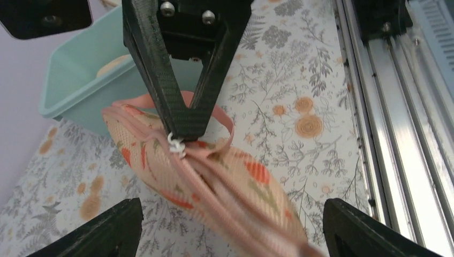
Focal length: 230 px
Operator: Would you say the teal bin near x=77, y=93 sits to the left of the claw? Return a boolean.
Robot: true
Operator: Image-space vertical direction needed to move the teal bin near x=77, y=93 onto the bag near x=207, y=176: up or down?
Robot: down
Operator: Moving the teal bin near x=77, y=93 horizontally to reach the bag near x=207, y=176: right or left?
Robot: right
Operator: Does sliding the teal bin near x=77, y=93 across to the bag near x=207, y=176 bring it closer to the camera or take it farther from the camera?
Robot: closer
